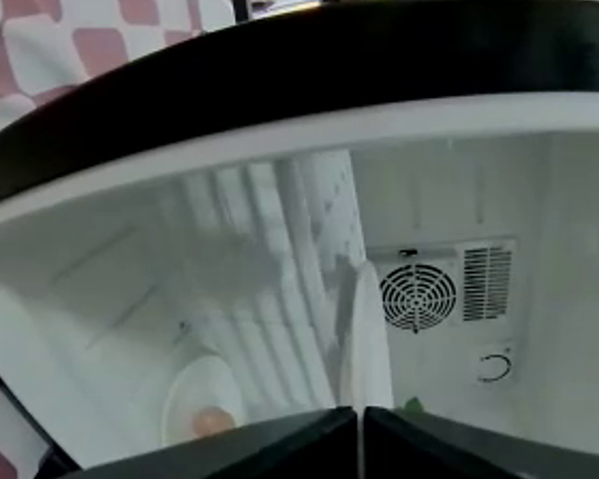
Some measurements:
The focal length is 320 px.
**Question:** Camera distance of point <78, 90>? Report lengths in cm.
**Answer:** 7.5

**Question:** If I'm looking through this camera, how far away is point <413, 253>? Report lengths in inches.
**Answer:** 11.2

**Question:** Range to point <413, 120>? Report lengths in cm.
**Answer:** 5.9

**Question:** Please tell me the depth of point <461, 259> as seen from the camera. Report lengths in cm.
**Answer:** 27.7

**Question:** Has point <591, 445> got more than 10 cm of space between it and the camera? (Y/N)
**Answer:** Y

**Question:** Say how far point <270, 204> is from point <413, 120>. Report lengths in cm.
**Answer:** 24.9

